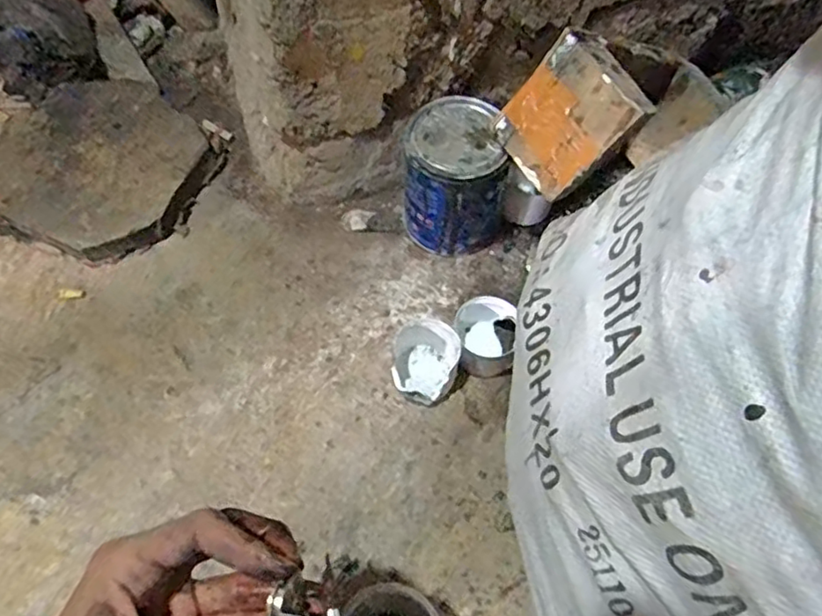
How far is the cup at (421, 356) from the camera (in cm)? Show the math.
Opposite edges: (425, 316), (426, 406)
Actual size ≈ 8.6 cm
Size in the image = √((426 − 425)² + (406 − 316)²) = 90 px
Focal length ≈ 610 px
Depth = focal length × actual size ÷ size in the image = 610 × 8.6 ÷ 90 = 58.3 cm
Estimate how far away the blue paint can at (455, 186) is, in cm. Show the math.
Opposite edges: (452, 95), (454, 256)
Actual size ≈ 16.8 cm
Size in the image = √((454 − 452)² + (256 − 95)²) = 161 px
Depth = focal length × actual size ÷ size in the image = 610 × 16.8 ÷ 161 = 63.7 cm
